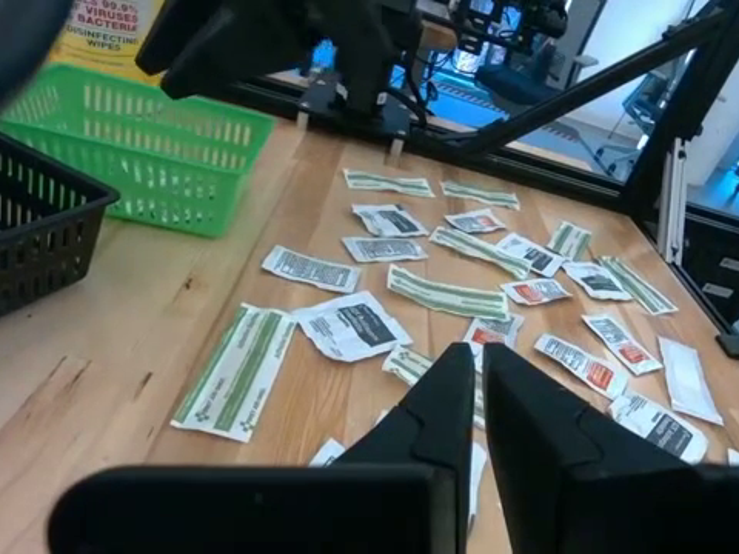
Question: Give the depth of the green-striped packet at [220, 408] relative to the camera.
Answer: Approximately 23 cm.

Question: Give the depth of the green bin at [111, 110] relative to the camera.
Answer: Approximately 38 cm.

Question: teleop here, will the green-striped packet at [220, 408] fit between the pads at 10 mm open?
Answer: no

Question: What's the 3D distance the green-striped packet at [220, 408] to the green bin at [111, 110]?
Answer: Estimated: 28 cm.

